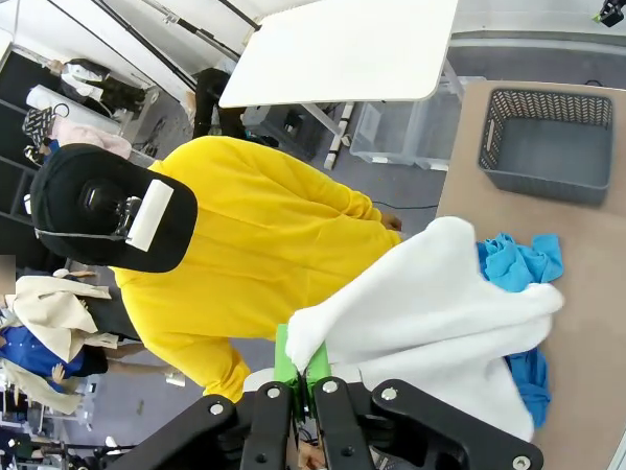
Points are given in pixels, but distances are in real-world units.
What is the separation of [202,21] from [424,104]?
1.902 m

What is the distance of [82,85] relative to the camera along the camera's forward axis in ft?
14.337

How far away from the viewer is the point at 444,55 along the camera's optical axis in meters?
1.041

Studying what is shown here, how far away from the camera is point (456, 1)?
41.72 inches

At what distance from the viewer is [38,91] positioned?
4.094 meters

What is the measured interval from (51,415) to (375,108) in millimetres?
5511

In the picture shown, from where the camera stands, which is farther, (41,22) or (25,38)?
(25,38)

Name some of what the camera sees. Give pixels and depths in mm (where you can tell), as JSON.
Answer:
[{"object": "blue clothes", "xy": [515, 267], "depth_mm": 666}, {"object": "white garment", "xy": [437, 314]}]

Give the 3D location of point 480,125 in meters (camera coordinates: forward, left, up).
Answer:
(0.904, -0.441, 0.287)

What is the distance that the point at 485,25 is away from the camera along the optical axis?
182.5 cm

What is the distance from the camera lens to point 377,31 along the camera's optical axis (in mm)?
1251

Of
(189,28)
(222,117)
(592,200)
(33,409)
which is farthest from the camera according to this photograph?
(33,409)

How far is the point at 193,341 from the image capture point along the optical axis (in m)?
0.653

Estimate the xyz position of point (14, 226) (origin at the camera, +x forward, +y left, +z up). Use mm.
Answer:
(4990, 5059, 144)

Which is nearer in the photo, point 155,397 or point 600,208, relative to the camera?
point 600,208

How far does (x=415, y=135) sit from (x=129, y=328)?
6.711 ft

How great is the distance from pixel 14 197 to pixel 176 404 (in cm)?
486.2

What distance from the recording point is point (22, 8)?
2869mm
